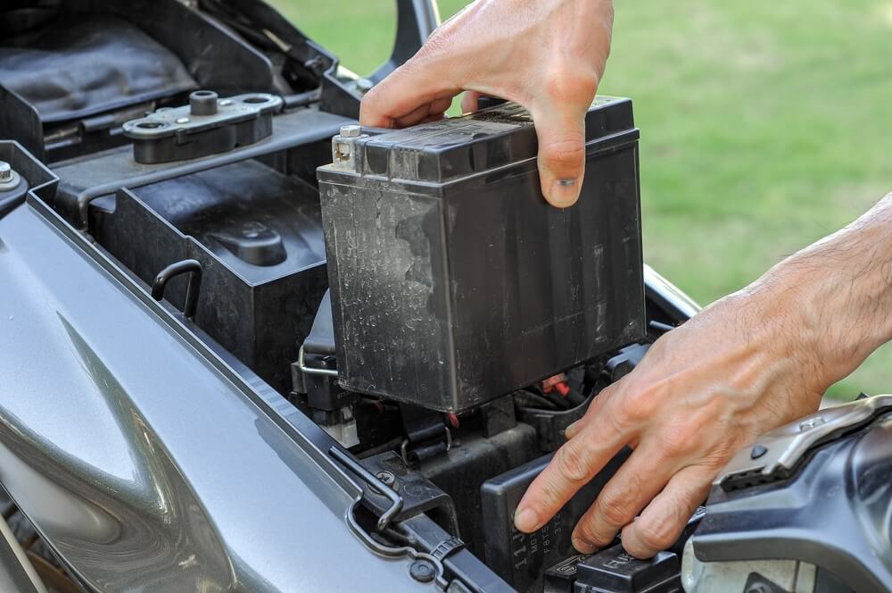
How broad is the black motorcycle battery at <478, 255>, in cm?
15.8 cm

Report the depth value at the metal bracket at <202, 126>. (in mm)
1032 mm

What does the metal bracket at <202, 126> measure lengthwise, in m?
0.090 m

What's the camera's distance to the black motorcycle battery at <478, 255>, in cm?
85.2 cm

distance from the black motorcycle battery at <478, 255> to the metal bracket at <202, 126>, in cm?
25.4 cm

